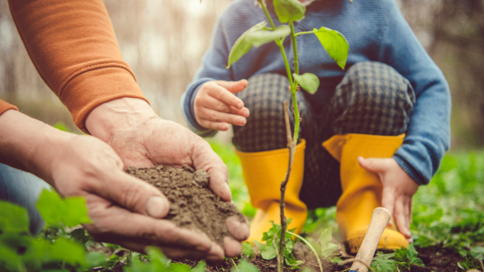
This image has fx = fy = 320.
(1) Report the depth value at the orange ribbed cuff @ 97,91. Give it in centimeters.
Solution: 38.2 cm.
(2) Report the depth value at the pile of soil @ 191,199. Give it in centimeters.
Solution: 30.9 cm.
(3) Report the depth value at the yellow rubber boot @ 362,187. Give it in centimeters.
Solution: 47.7 cm.
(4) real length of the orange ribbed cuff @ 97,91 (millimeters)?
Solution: 89 mm.
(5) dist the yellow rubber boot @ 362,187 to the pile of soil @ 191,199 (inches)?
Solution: 11.2 in.
